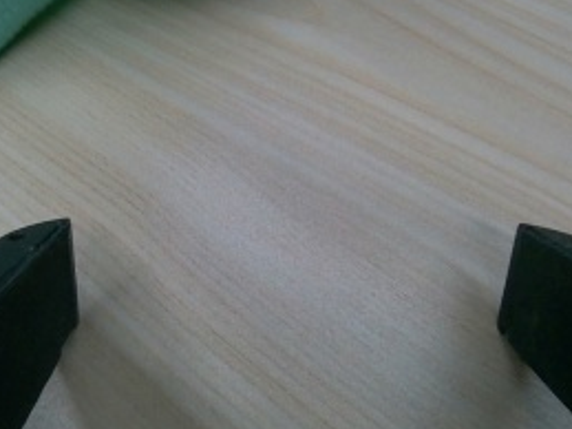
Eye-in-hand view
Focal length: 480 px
Operator: Could you check which is nearer to the camera, the surface at (135,374) or the surface at (45,295)?
Robot: When the surface at (135,374) and the surface at (45,295) are compared by distance to the camera, the closer is the surface at (45,295).
Operator: Tell me the distance from the viewpoint to the surface at (138,89). Use cm.
Robot: Seen from the camera, the surface at (138,89) lies at a depth of 12.5 cm.
Operator: How far into the scene is the surface at (365,60), counting from the camera? Use cm.
Robot: The depth of the surface at (365,60) is 13.6 cm.
Operator: Depth estimate for the surface at (345,244), please. Use cm.
Robot: Seen from the camera, the surface at (345,244) lies at a depth of 11.0 cm.
Operator: For this image, determine the depth of the surface at (500,202). Use cm.
Robot: The depth of the surface at (500,202) is 11.9 cm.
Operator: Depth of the surface at (438,281) from the viewer? Use cm.
Robot: The camera is separated from the surface at (438,281) by 10.8 cm.
